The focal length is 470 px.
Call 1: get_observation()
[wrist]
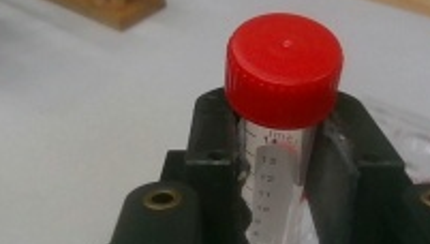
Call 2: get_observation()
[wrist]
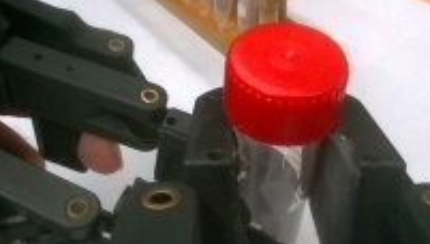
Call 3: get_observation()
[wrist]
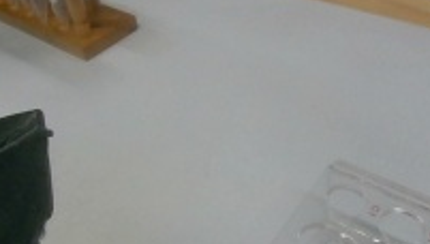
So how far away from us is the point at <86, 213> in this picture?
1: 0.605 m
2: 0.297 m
2: 0.297 m
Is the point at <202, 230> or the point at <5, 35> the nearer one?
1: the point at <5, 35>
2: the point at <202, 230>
2: the point at <202, 230>
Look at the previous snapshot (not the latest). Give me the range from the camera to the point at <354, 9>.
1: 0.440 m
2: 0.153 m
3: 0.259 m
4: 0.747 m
1: 0.440 m
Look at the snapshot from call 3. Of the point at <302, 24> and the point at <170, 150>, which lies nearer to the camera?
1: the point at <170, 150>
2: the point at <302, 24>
1: the point at <170, 150>
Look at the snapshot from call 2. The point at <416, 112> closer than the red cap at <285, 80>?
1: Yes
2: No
2: No
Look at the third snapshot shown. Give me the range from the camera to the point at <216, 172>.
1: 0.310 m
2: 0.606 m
1: 0.310 m
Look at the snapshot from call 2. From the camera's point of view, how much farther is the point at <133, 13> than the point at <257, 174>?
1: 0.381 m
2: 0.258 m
1: 0.381 m
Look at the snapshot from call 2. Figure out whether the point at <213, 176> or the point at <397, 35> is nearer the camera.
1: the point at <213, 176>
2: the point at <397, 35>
1: the point at <213, 176>
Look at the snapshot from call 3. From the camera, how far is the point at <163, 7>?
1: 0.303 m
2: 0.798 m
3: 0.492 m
3: 0.492 m
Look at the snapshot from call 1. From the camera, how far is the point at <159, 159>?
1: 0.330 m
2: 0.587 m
1: 0.330 m
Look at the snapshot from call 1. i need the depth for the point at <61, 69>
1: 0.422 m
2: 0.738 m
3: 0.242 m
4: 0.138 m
1: 0.422 m
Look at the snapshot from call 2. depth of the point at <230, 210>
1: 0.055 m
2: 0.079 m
2: 0.079 m
